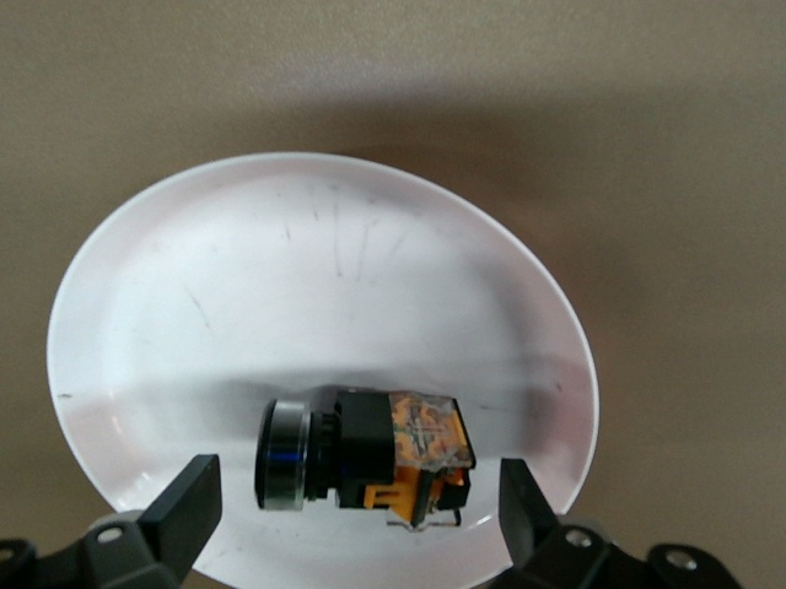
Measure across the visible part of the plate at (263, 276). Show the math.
Real span ≈ 17.8 cm
Edges: (48, 371), (593, 371)
Apparent span = 593 − 48 = 545 px
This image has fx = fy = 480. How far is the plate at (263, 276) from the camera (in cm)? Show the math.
Distance = focal length × real span ÷ apparent span = 480 × 17.8 ÷ 545 = 15.7 cm
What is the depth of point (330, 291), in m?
0.159
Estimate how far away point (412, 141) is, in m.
0.141
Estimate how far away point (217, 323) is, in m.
0.167
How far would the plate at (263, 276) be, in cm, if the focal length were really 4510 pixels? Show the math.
Distance = focal length × real span ÷ apparent span = 4510 × 17.8 ÷ 545 = 147.3 cm
